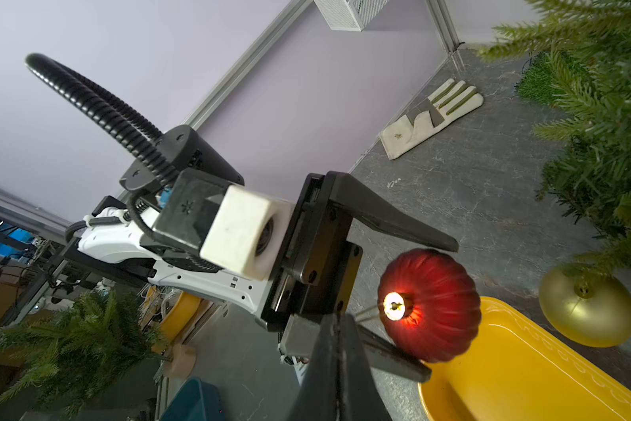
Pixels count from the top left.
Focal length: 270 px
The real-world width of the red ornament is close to 2.0 inches.
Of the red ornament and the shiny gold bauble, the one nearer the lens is the red ornament.
